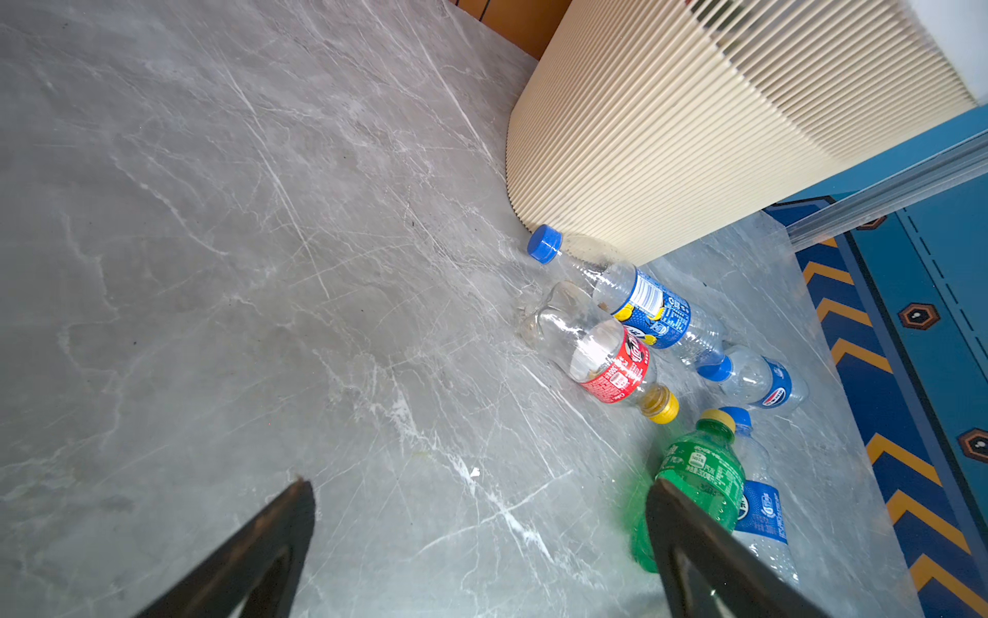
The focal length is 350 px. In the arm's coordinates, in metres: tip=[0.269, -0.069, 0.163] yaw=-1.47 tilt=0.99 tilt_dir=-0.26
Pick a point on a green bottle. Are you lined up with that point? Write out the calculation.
Green bottle: pixel (695, 480)
Going straight down, the gripper lands at: (364, 489)
Gap right in the picture ~ 0.254 m
Gap up in the picture ~ 0.000 m
Picture right, in the arm's axes = (cos(yaw), sin(yaw)) = (cos(-1.47), sin(-1.47)) = (0.101, -0.995)
Picture up, in the arm's axes = (-sin(yaw), cos(yaw)) = (0.995, 0.101)
Move = gap right * picture right + gap up * picture up = 0.254 * (0.101, -0.995) + 0.000 * (0.995, 0.101) = (0.026, -0.253) m
New position = tip + move = (0.269, -0.069) + (0.026, -0.253) = (0.295, -0.322) m
Length of the move = sqrt(0.026**2 + (-0.253)**2) = 0.254 m
Lined up (within 0.02 m)? 0.254 >= 0.02, so no
